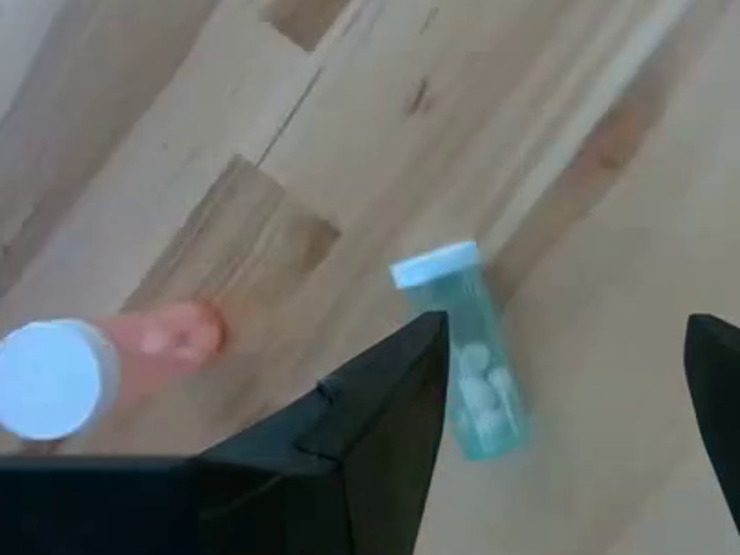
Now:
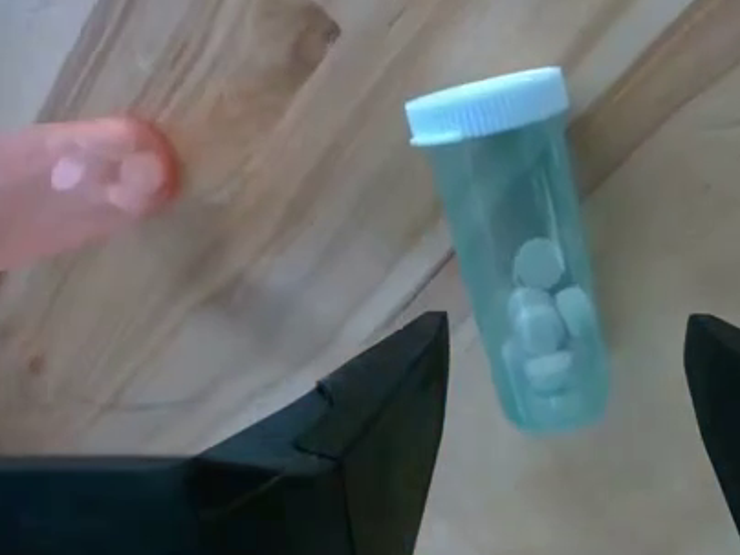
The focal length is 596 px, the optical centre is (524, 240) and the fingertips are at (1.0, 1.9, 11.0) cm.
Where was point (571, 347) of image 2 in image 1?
[502, 407]
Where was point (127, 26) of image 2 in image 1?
[196, 245]
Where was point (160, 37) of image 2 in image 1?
[218, 250]
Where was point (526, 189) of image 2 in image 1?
[464, 309]
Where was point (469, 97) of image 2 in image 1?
[426, 260]
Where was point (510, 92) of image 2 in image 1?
[451, 255]
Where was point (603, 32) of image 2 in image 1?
[495, 219]
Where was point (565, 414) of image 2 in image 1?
[503, 450]
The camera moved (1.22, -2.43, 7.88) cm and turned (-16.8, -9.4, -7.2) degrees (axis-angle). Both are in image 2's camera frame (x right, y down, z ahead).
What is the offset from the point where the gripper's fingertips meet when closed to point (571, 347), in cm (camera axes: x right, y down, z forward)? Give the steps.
Same point in image 1: (502, 407)
Lens distortion: small
Corrected for the turn = (502, 407) rotated by (16.8, 9.4, 7.2) degrees = (590, 231)
Shift in y = 231 - 347 = -116 px
Pixels from centre = 231 - 240 = -9 px
Depth = (focal length · move down - pixels from centre · move ahead) / shift = (596 · (-2.43) - (-9) · 7.88) / (-116) = (-1448.28 - (-70.92)) / (-116) = -1377.36 / (-116) = 11.9 cm
Right of the camera = (x - centre x) · depth / focal length = (571 - 524) · 11.9 / 596 = 0.9 cm
Down from the camera = (y - centre y) · depth / focal length = (347 - 240) · 11.9 / 596 = 2.1 cm
From the fingertips = (right, down, depth) - fingertips = (0.9, 2.1, 11.9) - (1.0, 1.9, 11.0) = (-0.1, 0.2, 0.9) cm
Would the fingertips close on that exact spot? maybe
